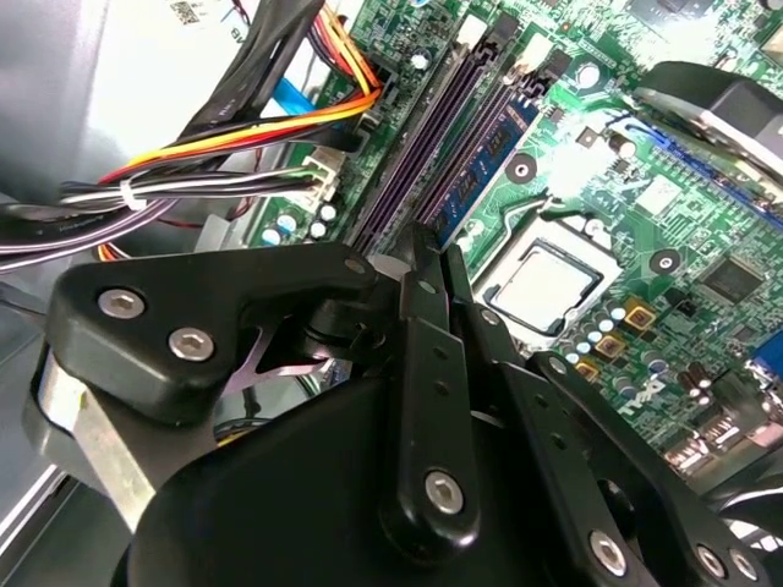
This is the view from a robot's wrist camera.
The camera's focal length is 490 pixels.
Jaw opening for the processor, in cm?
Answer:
About 3.6 centimeters across.
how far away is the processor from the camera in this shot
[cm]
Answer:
Roughly 20.6 centimeters.
